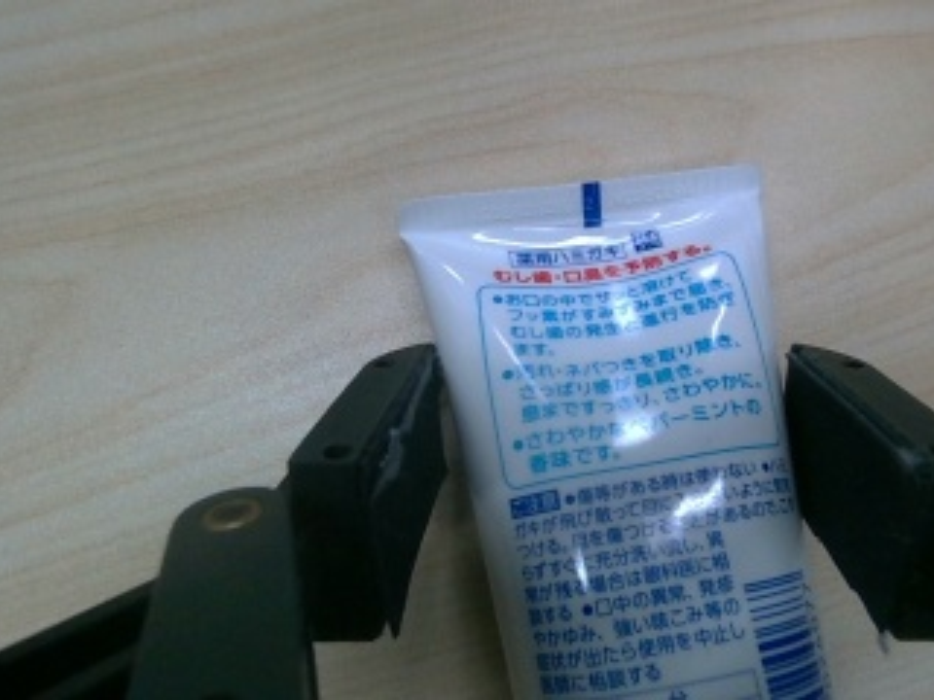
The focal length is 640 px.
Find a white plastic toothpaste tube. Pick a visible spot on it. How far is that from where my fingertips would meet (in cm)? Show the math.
Where the fingertips would meet: at (605, 392), depth ≈ 11.4 cm
White plastic toothpaste tube: at (596, 296), depth ≈ 10.0 cm
Forward = object depth - fingertip depth = 10.0 - 11.4 = -1.4 cm
Right of the fingertips ≈ -0.3 cm
Down from the fingertips ≈ -1.6 cm
Straight-line distance = sqrt(forward^2 + right^2 + down^2) = sqrt((-1.4)^2 + (-0.3)^2 + (-1.6)^2) = 2.1 cm
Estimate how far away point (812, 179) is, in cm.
12.0
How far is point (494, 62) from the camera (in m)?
0.119
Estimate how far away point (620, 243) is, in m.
0.104
